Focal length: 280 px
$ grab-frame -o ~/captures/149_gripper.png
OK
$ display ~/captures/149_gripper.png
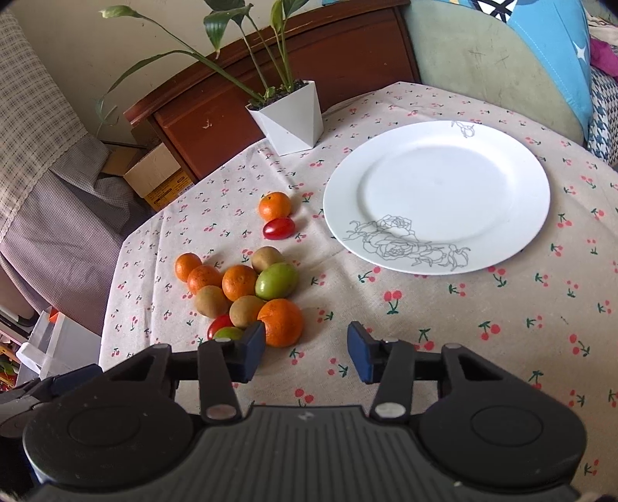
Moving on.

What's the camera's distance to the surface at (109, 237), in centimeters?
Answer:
About 47.9 centimeters from the camera.
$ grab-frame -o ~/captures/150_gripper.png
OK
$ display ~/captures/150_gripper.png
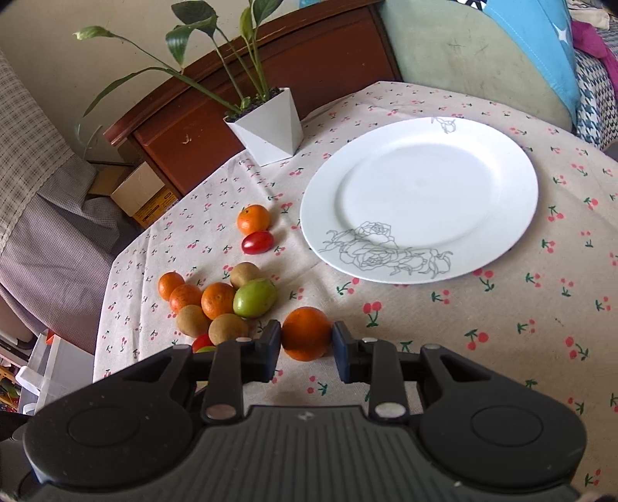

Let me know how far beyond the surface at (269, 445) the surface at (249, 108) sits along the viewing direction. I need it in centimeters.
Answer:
I'd say 28.2 centimeters.
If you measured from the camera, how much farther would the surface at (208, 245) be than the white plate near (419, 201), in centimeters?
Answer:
Roughly 10.2 centimeters farther from the camera.
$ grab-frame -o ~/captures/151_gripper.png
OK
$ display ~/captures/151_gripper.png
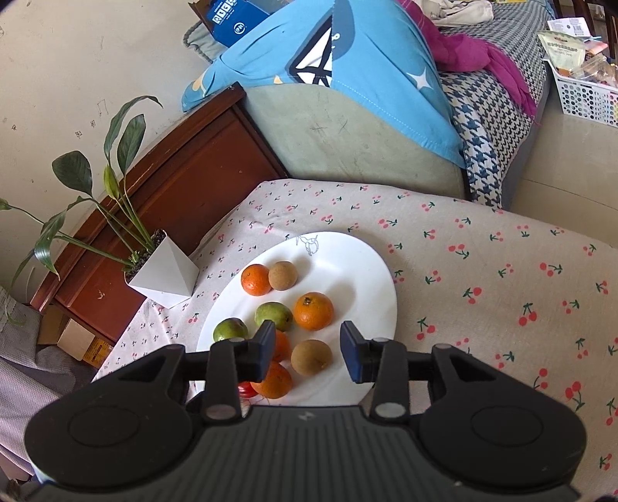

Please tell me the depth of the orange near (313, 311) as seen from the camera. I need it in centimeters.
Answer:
21.4 centimeters.
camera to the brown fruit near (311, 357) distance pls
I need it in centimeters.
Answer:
19.2 centimeters.
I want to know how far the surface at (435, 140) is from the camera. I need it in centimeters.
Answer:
Depth: 26.1 centimeters.
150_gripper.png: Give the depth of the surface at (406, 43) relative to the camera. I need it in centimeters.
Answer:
36.2 centimeters or so.
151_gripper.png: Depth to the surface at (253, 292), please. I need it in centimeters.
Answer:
Looks like 28.1 centimeters.
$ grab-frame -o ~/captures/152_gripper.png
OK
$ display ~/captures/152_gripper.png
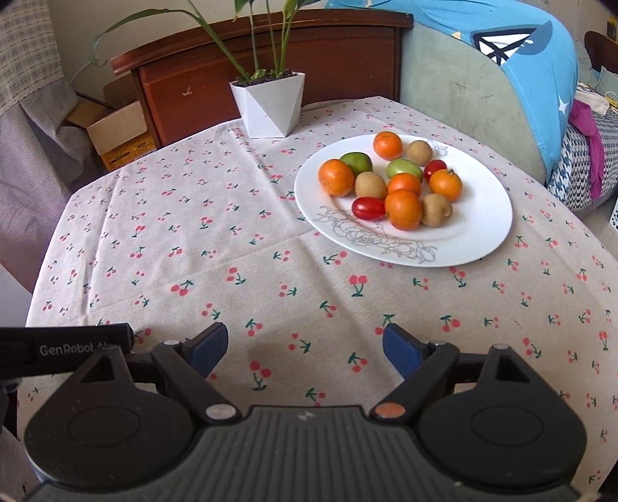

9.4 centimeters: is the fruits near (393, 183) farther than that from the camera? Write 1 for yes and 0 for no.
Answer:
1
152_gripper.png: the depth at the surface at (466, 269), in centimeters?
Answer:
The depth is 19.3 centimeters.
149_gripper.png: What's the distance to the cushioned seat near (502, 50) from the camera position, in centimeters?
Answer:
Close to 23.2 centimeters.
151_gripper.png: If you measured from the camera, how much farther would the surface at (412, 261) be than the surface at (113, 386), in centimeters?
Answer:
Just about 16.8 centimeters.
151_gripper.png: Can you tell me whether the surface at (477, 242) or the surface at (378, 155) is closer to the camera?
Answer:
The surface at (477, 242) is closer.
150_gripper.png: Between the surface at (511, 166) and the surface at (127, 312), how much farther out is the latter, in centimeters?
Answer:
Around 12.3 centimeters deeper.
